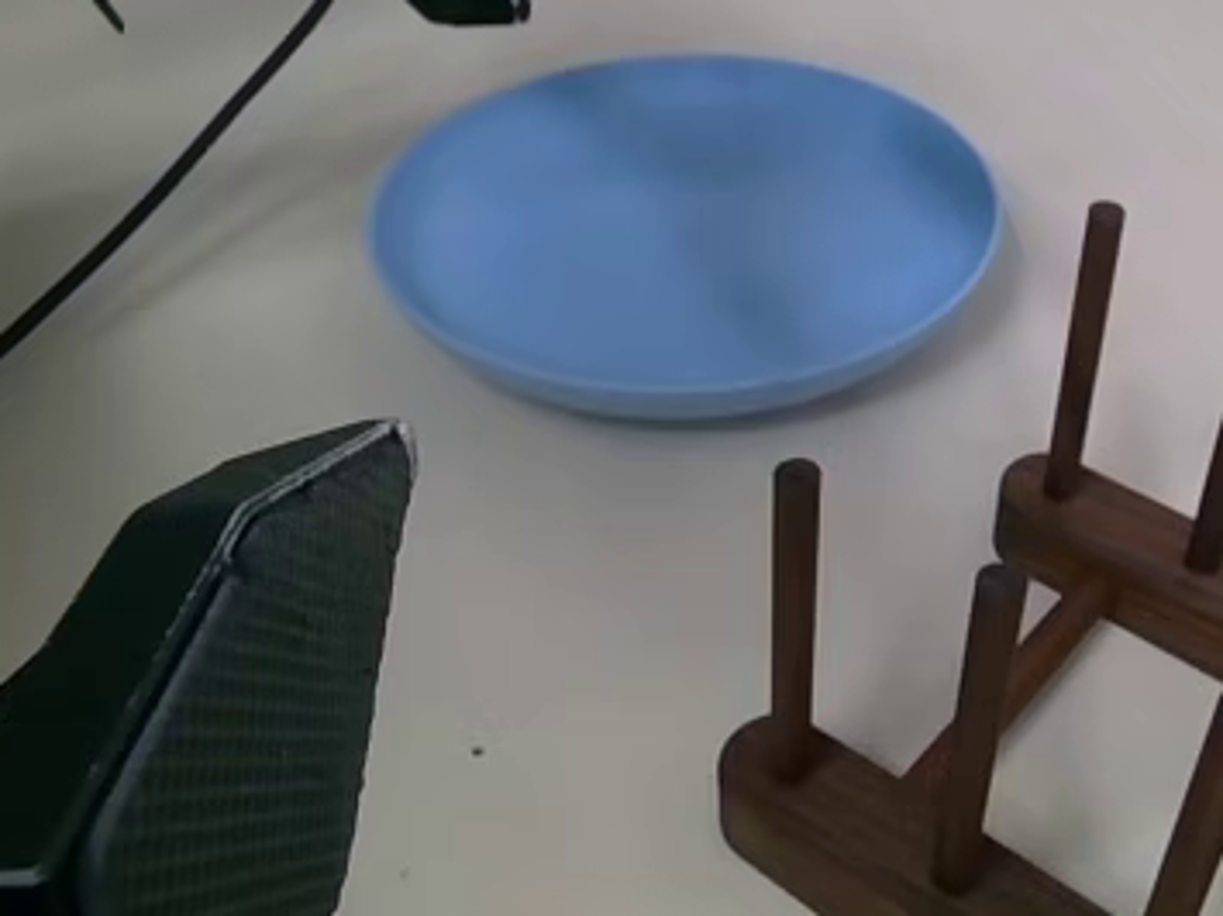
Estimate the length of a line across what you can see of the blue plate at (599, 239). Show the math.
True size ≈ 18.5 cm
Opposite edges: (370, 239), (1004, 239)
Size in pixels = 1004 − 370 = 634 px
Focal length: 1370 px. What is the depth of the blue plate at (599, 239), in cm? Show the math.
Distance = focal length × true size ÷ size in pixels = 1370 × 18.5 ÷ 634 = 40.0 cm
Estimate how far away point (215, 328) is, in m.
0.392
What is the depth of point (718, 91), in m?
0.480
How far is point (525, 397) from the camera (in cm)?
36.6
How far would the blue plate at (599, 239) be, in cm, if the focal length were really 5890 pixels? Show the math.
Distance = focal length × true size ÷ size in pixels = 5890 × 18.5 ÷ 634 = 171.9 cm
